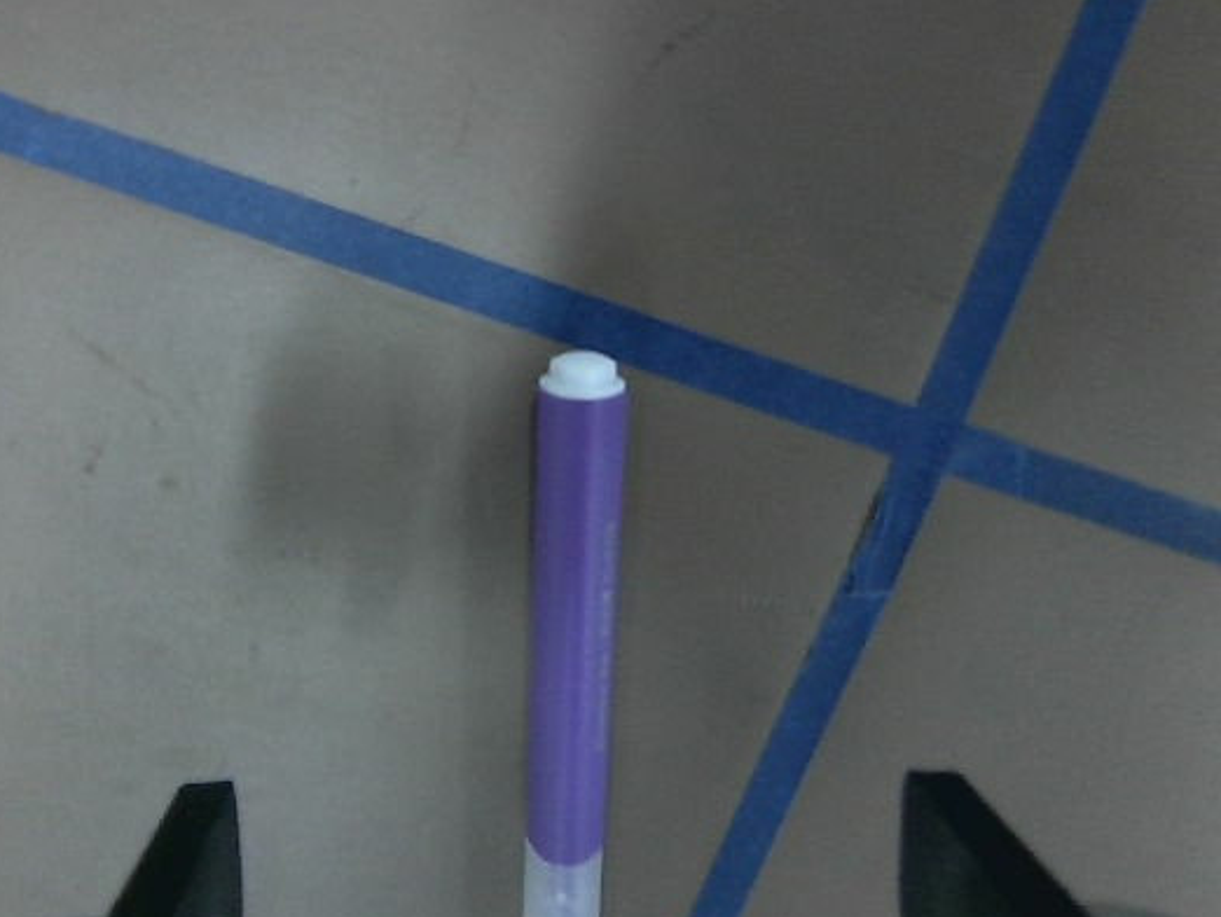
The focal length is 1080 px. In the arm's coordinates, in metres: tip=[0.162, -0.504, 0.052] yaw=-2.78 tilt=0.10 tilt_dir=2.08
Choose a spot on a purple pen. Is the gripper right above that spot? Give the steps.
Purple pen: pixel (583, 401)
Where the gripper would land: (540, 653)
Offset right in the picture ≈ 0.008 m
Offset up in the picture ≈ 0.050 m
Picture right, in the arm's axes = (cos(yaw), sin(yaw)) = (cos(-2.78), sin(-2.78)) = (-0.935, -0.354)
Picture up, in the arm's axes = (-sin(yaw), cos(yaw)) = (0.354, -0.935)
Move = offset right · picture right + offset up · picture up = 0.008 · (-0.935, -0.354) + 0.050 · (0.354, -0.935) = (0.010, -0.050) m
Target = tip + move = (0.162, -0.504) + (0.010, -0.050) = (0.172, -0.554) m
Length of the move = √(0.010² + (-0.050)²) = 0.051 m
Lined up (within 0.02 m)? 0.051 ≥ 0.02, so no
